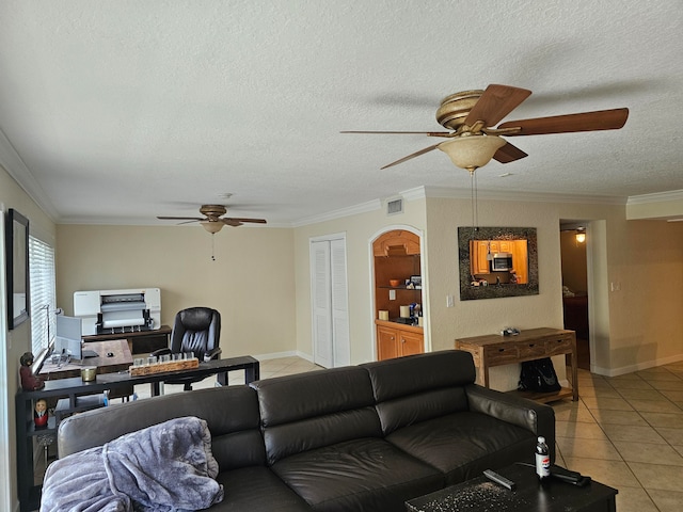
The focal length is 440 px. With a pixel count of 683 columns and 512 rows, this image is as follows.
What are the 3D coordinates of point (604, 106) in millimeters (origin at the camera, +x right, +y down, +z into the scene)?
(1356, -773, 2277)

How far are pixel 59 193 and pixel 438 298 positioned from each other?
392 cm

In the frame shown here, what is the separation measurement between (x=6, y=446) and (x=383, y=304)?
3.94 metres

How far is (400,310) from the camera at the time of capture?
17.8ft

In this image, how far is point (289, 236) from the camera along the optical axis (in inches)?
308

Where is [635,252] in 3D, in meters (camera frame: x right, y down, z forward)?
(4.03, -0.05, 6.05)

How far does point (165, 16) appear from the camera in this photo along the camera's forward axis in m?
1.38

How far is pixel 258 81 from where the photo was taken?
187 centimetres

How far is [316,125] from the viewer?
246 cm

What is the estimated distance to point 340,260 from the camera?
21.0ft

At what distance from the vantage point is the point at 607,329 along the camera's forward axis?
19.0 ft

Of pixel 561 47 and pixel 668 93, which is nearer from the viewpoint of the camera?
pixel 561 47

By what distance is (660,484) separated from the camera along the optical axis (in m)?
3.07

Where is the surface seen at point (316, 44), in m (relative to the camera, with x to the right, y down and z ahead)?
(-0.09, -0.75, 1.57)

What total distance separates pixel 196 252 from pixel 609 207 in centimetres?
600

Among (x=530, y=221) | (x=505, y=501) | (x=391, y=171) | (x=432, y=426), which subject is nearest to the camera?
(x=505, y=501)

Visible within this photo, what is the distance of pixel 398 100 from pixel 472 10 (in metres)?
0.74

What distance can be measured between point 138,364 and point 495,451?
2595 millimetres

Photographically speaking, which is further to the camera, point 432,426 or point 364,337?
point 364,337

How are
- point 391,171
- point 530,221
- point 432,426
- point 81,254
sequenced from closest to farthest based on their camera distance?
point 432,426
point 391,171
point 530,221
point 81,254

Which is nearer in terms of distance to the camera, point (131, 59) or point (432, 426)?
point (131, 59)

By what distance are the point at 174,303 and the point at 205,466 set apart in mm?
5080

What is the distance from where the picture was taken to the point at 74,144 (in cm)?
269
